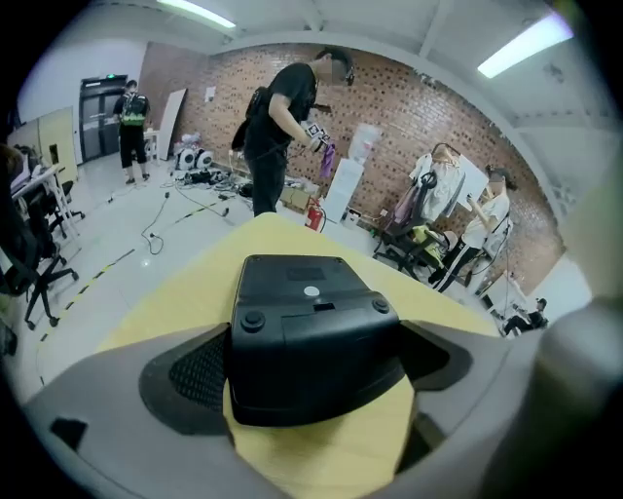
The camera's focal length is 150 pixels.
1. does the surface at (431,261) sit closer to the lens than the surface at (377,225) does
yes
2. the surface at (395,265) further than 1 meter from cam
yes
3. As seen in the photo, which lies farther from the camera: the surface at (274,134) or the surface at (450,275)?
It's the surface at (450,275).
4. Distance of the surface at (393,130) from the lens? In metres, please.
It's roughly 1.49 meters from the lens.
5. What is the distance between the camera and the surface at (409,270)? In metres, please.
I'd estimate 1.64 meters.
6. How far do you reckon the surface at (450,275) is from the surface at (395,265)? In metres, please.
roughly 0.68 meters
